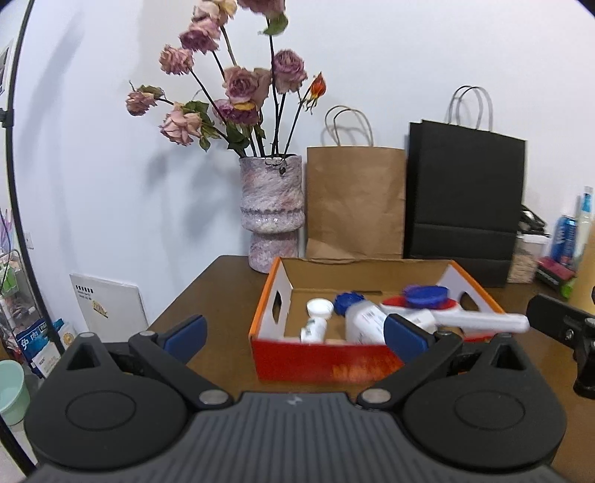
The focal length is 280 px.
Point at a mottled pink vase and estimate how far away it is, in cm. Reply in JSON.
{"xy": [271, 207], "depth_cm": 51.5}
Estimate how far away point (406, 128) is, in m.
0.536
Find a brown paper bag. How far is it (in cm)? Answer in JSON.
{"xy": [354, 185], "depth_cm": 54.2}
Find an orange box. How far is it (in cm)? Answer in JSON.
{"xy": [282, 357], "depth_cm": 28.3}
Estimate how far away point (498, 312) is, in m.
0.300
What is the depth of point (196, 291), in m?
0.507
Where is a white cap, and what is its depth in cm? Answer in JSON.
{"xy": [319, 307], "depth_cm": 43.0}
